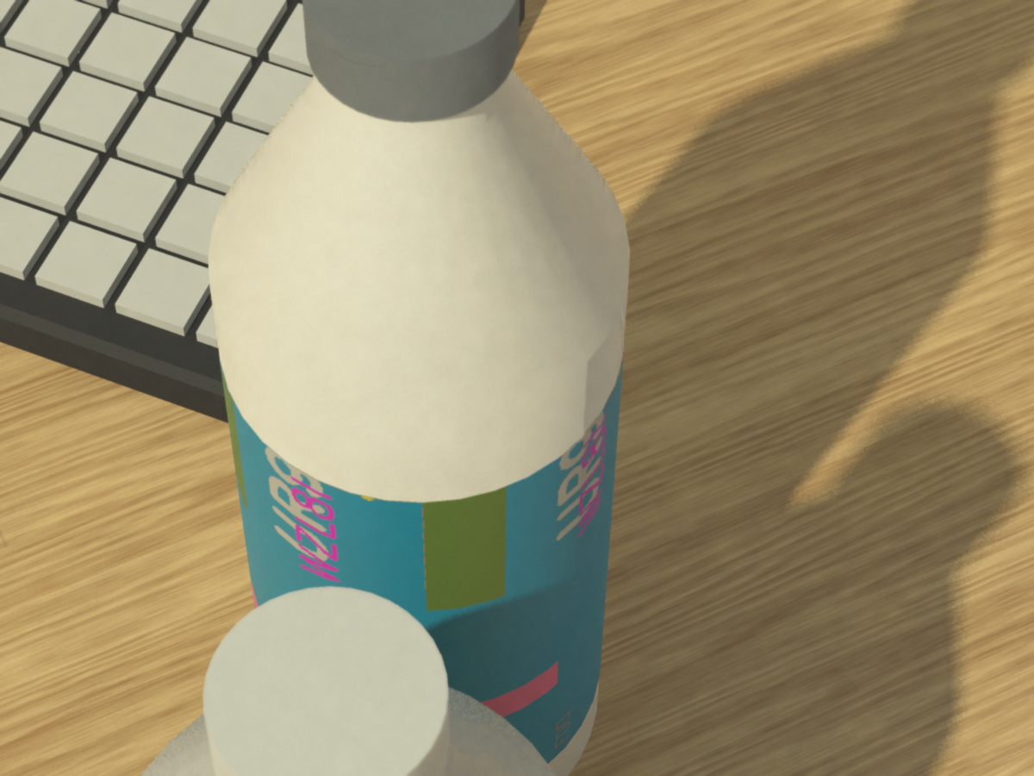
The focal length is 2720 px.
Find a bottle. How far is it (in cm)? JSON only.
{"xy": [431, 353], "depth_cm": 39.9}
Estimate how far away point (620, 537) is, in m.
0.562
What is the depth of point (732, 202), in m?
0.612
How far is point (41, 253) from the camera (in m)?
0.585
